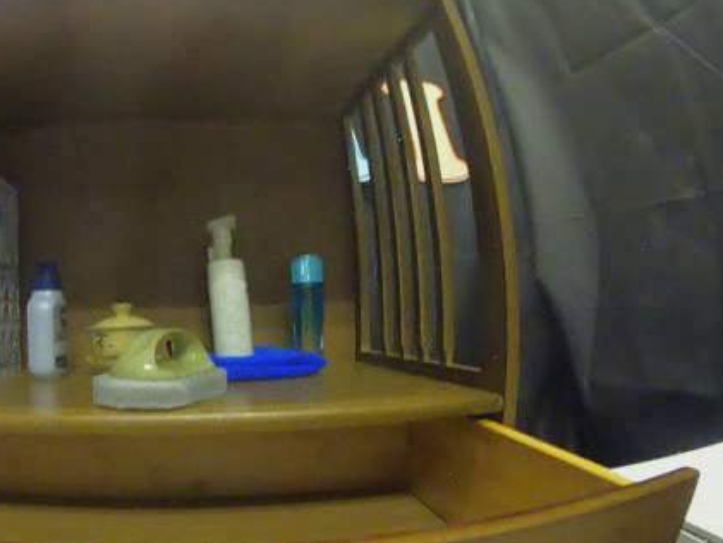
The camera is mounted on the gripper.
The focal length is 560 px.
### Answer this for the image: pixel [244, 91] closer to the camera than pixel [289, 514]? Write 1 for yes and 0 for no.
0

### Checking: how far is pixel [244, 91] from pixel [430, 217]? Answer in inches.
~11.3 in

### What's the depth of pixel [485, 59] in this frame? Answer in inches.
Close to 58.4 in.

